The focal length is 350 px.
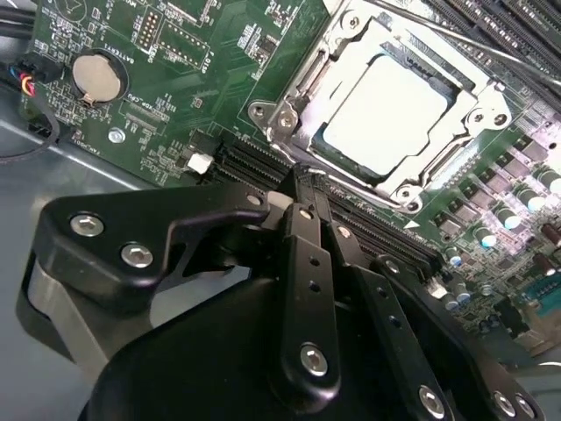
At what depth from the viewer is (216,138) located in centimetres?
15.2

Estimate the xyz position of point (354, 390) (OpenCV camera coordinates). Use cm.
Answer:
(1.5, 3.6, 6.8)

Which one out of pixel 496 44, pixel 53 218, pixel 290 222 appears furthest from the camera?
pixel 496 44

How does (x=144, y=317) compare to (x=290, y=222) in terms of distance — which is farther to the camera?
(x=290, y=222)

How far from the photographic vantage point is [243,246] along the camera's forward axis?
0.358ft

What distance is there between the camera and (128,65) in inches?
5.82

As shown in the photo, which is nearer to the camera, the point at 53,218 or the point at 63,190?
the point at 53,218

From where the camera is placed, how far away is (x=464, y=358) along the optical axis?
0.289ft

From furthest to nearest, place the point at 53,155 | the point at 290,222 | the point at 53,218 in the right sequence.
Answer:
1. the point at 53,155
2. the point at 290,222
3. the point at 53,218

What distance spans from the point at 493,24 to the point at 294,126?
0.087 metres

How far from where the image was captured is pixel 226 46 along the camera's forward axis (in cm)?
14.3

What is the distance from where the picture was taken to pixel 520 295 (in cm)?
21.6

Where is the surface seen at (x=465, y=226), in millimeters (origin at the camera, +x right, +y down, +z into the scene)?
(102, 10, 188)

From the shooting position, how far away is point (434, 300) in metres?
0.109

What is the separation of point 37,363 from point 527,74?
1.139 feet

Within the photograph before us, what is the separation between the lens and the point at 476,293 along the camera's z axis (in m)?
0.217

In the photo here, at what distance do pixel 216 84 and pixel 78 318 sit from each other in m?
0.115

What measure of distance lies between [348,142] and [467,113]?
5.2 centimetres

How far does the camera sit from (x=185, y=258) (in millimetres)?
94

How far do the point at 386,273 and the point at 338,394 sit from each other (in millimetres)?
54

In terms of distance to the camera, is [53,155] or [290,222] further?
[53,155]

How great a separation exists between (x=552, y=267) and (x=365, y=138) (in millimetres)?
134

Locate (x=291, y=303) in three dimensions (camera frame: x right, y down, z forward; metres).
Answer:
(0.003, 0.020, 0.074)
